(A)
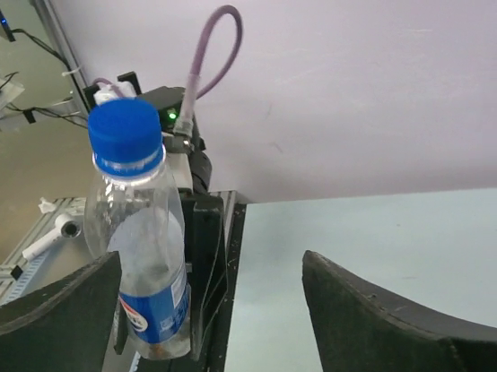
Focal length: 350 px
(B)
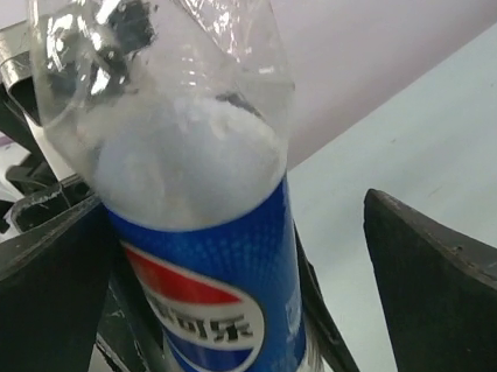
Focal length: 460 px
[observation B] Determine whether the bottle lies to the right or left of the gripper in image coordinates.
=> Left
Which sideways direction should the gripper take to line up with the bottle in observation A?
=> Left
